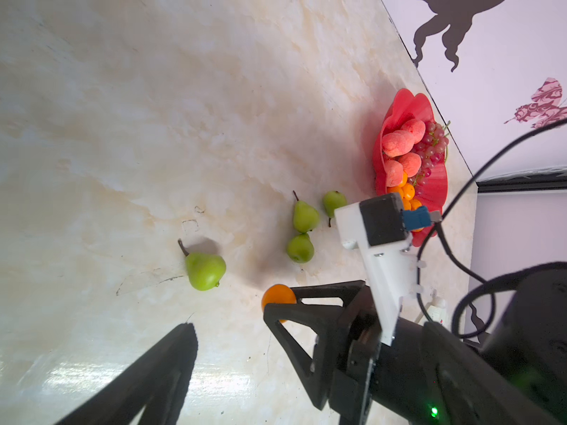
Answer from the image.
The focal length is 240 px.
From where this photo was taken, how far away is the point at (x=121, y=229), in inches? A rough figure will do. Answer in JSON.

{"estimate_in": 8}

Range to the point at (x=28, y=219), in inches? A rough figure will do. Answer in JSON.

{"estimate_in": 7}

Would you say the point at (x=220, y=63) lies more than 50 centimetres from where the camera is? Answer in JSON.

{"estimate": false}

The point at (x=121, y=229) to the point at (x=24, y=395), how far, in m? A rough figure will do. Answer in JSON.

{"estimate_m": 0.11}

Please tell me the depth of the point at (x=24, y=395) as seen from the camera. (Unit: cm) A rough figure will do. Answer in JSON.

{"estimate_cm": 17}

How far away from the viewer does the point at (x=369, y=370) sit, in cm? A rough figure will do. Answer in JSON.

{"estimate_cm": 14}

